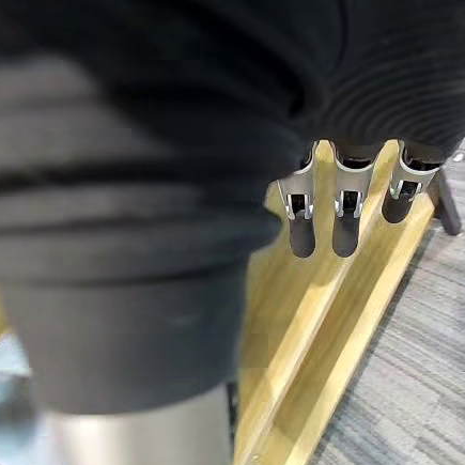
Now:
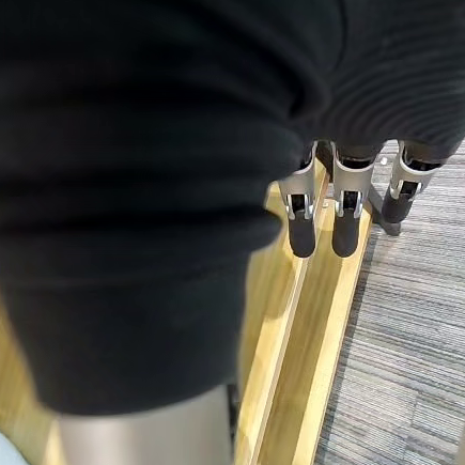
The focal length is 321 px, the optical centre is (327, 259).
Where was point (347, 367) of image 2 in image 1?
[374, 355]
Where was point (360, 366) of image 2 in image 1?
[387, 356]
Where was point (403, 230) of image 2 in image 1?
[463, 231]
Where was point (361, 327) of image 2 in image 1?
[397, 320]
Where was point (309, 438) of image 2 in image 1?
[322, 412]
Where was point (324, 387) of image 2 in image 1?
[347, 369]
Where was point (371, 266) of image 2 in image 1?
[420, 262]
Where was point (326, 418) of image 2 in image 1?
[342, 399]
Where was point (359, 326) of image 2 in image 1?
[395, 318]
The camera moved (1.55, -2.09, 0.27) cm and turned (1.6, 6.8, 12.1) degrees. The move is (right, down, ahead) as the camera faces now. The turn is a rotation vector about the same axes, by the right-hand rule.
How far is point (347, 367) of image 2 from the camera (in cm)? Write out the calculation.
Same point in image 1: (374, 355)
Lens distortion: small
Corrected for the turn = (374, 355) rotated by (-1.6, -6.8, -12.1) degrees = (356, 355)
Shift in y = 355 - 367 = -12 px
Pixels from centre = 355 - 259 = 96 px
Depth = (focal length * move down - pixels from centre * move ahead) / shift = (321 * (-2.09) - 96 * 0.27) / (-12) = (-670.89 - 25.92) / (-12) = -696.81 / (-12) = 58.1 cm
